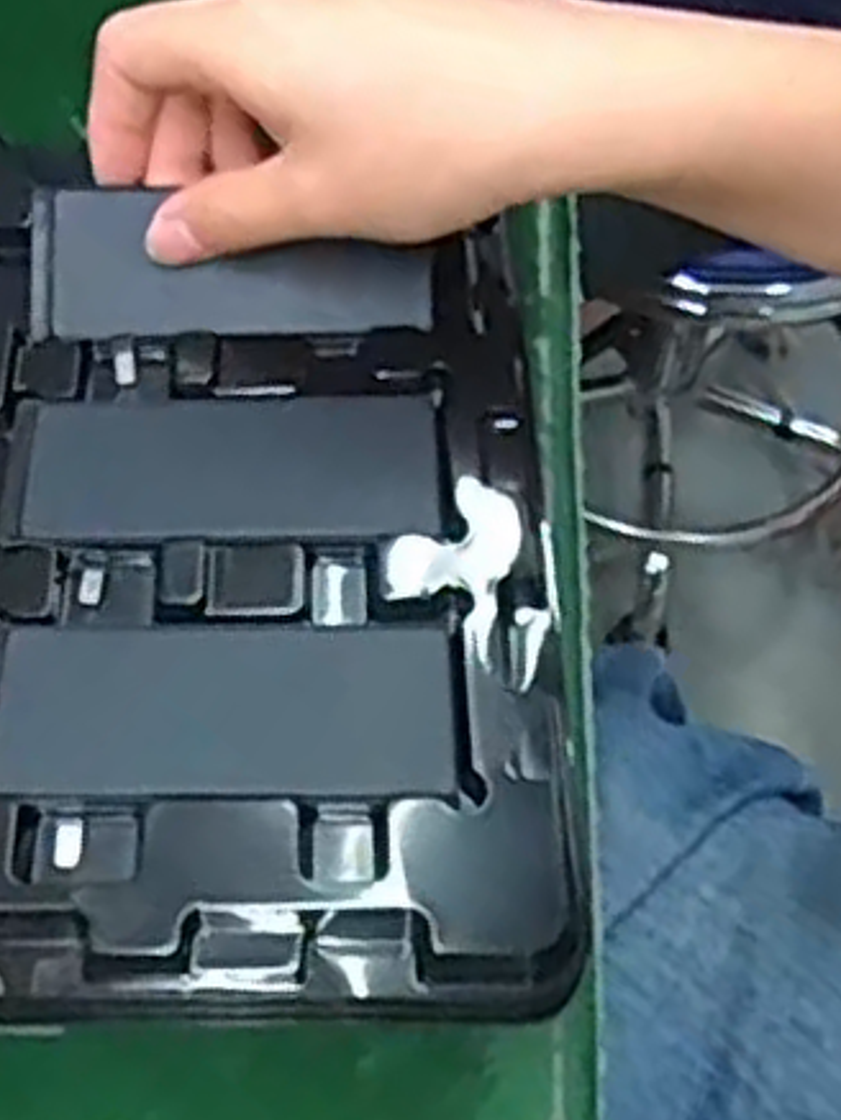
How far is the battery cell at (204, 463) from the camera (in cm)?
34.6
